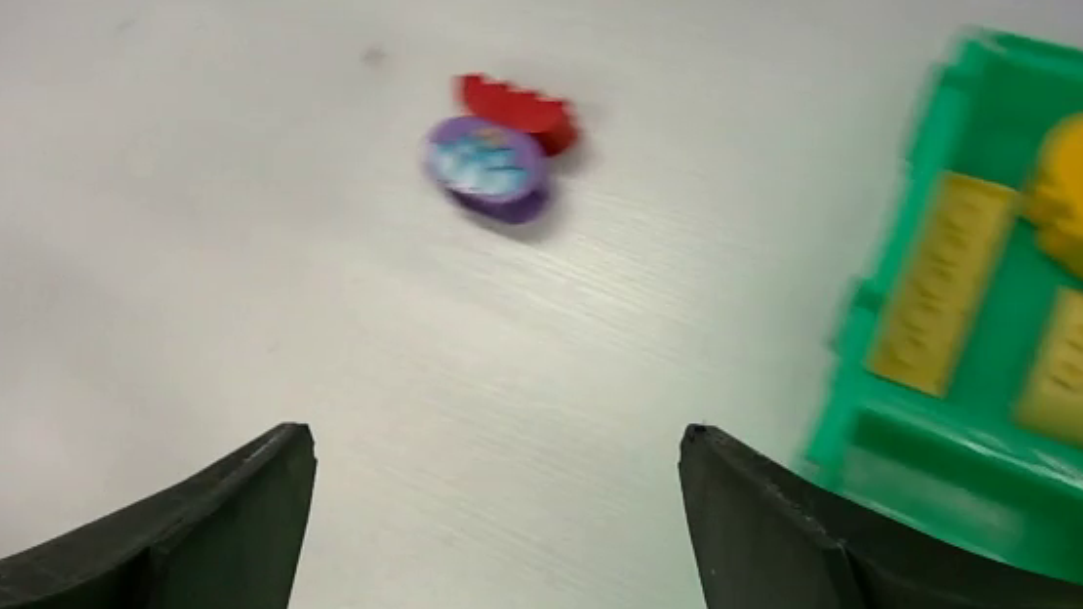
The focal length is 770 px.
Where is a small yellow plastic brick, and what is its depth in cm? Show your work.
Location: (1074, 203)
Edge pixels: (1074, 116), (1074, 272)
Size in the image = 272 - 116 = 156 px
Real size ≈ 6.1 cm
Distance = focal length × real size / size in the image = 770 × 6.1 / 156 = 30.1 cm
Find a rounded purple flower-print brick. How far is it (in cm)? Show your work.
Location: (488, 164)
Edge pixels: (427, 147), (547, 189)
Size in the image = √((547 - 427)² + (189 - 147)²) = 127 px
Real size ≈ 6.3 cm
Distance = focal length × real size / size in the image = 770 × 6.3 / 127 = 38.2 cm
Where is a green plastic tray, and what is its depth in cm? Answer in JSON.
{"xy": [953, 483], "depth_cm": 30.1}
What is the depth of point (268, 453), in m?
0.125
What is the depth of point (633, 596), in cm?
34.0
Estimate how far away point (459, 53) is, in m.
0.428
